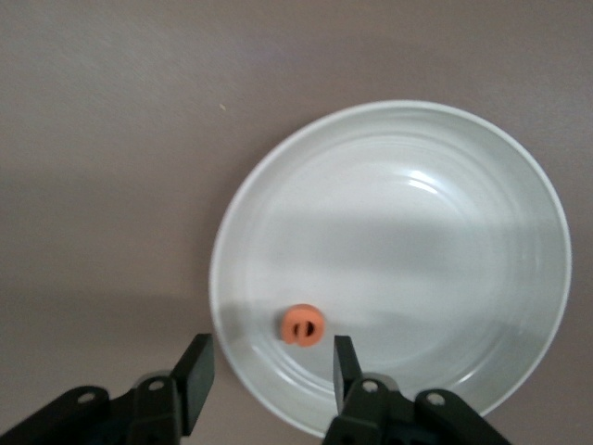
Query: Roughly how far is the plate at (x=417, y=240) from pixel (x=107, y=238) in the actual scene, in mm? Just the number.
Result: 181
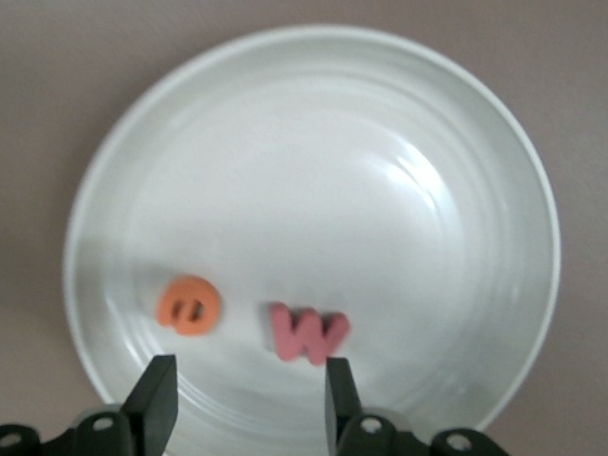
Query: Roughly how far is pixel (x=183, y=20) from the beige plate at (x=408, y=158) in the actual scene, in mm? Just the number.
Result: 108
